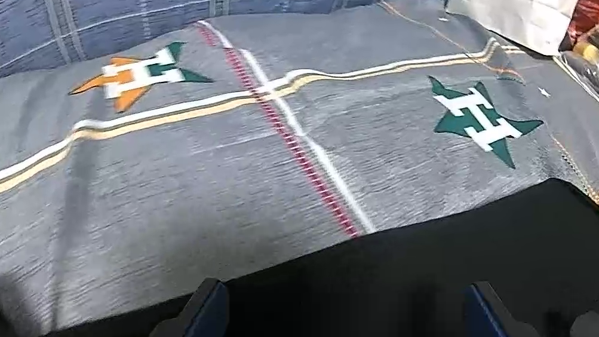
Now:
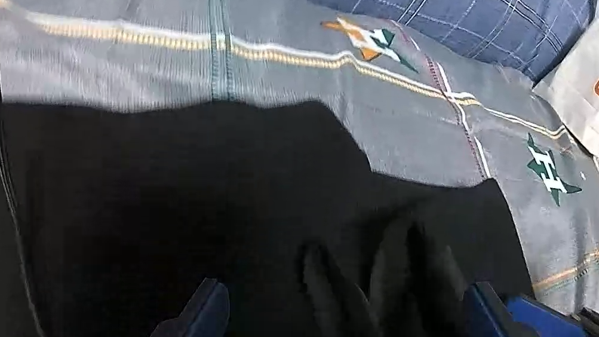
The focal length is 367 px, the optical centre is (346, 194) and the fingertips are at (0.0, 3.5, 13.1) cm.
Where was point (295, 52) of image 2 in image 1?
[17, 168]
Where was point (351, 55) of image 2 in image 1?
[88, 122]
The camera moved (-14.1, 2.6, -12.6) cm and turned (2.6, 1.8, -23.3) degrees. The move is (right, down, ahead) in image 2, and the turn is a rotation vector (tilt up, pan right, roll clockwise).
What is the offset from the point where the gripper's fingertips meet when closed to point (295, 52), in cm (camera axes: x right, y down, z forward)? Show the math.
Match in image 1: (17, 168)
Lens distortion: too large to triangulate
Depth by eye ~ 27.4 cm
Right of the camera ~ -4.0 cm
Down from the camera ~ -11.3 cm
Offset = (right, down, depth) - fingertips = (-4.0, -11.3, 27.4) - (0.0, 3.5, 13.1) = (-4.0, -14.8, 14.3) cm
Between the fingers? no
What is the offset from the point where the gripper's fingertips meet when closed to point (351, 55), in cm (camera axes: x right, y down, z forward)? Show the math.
Match in image 1: (88, 122)
Lens distortion: too large to triangulate
Depth by eye ~ 31.2 cm
Right of the camera ~ 0.5 cm
Down from the camera ~ -12.5 cm
Offset = (right, down, depth) - fingertips = (0.5, -12.5, 31.2) - (0.0, 3.5, 13.1) = (0.5, -16.0, 18.1) cm
Between the fingers? no
